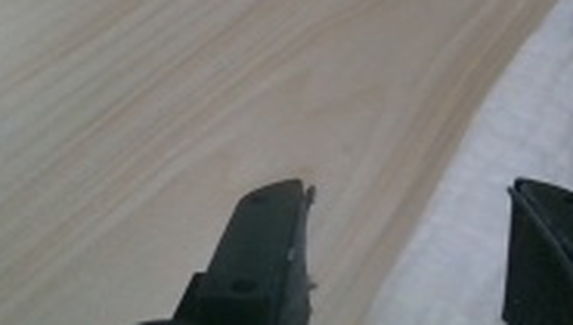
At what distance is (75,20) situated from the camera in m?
0.220

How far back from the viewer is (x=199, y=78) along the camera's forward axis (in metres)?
0.209

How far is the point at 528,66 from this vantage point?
0.199 metres

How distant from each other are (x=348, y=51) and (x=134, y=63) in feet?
0.221

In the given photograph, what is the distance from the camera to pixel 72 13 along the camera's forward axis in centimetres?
22.2

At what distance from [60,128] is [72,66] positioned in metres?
0.024

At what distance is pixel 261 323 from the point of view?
0.072 meters

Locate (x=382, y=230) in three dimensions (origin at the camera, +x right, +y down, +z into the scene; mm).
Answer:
(26, 19, 181)

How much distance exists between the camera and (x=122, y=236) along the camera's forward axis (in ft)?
0.574

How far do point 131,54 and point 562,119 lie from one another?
0.430 ft

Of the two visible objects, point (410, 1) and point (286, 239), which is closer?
point (286, 239)

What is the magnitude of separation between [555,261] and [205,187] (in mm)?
118

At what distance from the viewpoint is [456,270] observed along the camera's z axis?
0.528 ft

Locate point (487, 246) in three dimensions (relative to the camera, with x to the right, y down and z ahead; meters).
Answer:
(0.051, 0.021, 0.166)

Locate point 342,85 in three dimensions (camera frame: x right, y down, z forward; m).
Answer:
(0.018, -0.024, 0.213)

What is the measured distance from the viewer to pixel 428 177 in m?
0.193

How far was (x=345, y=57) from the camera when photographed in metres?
0.220

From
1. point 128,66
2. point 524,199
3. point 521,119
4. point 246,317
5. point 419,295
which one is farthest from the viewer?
point 128,66

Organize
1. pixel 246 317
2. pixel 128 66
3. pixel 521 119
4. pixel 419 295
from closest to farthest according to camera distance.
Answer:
pixel 246 317 → pixel 419 295 → pixel 521 119 → pixel 128 66

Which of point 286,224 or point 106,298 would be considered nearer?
point 286,224

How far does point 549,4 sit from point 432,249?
0.131 meters

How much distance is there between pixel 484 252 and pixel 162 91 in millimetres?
105
